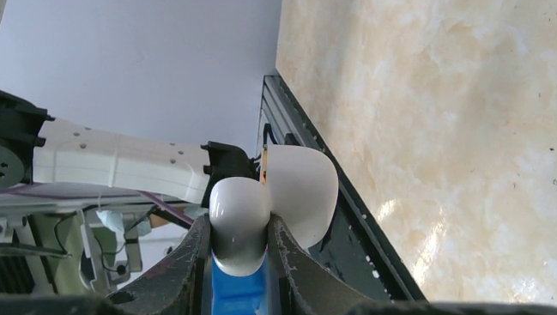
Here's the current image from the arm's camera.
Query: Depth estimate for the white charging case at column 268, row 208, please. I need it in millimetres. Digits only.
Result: 132
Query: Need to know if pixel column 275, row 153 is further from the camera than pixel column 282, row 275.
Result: Yep.
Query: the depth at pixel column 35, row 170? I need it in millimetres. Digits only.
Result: 383
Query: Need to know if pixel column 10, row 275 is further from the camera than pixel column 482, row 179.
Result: Yep.
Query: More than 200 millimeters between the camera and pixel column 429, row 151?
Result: Yep.
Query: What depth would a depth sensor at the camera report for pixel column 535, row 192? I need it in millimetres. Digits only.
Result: 198
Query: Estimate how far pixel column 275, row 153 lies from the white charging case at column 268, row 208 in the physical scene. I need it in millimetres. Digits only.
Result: 25
